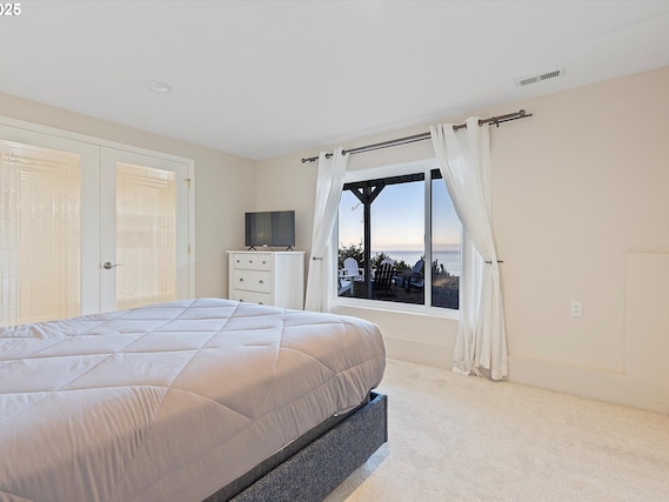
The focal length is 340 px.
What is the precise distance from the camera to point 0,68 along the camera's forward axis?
2451mm

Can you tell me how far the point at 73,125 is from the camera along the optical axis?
10.5ft

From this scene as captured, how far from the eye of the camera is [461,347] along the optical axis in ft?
9.93

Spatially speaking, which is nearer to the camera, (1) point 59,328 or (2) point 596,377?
(1) point 59,328

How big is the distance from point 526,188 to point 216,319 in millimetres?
2604

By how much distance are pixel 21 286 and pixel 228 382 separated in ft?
9.74

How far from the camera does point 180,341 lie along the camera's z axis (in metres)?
1.45

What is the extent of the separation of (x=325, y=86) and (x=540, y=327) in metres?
2.60

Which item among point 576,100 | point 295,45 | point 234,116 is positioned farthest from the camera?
point 234,116

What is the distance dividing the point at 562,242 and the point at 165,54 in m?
3.20

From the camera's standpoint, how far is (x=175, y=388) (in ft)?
3.34

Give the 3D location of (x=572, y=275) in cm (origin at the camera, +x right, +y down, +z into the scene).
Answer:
(187, 19, 262)

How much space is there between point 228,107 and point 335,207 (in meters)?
1.53

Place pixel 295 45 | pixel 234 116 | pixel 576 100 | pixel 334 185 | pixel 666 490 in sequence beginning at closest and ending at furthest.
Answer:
pixel 666 490
pixel 295 45
pixel 576 100
pixel 234 116
pixel 334 185

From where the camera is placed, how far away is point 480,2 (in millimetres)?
1742

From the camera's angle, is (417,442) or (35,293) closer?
(417,442)

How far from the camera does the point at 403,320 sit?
11.6 ft

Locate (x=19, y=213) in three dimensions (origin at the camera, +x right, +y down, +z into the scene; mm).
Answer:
(-2653, -318, 2933)

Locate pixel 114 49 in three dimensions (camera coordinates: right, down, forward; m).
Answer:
(-1.40, -1.28, 2.20)

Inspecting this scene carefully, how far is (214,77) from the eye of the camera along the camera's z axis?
253 cm

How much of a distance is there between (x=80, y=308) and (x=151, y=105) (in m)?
2.01

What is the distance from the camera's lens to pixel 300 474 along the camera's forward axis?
1.31 meters

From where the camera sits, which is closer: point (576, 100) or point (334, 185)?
point (576, 100)
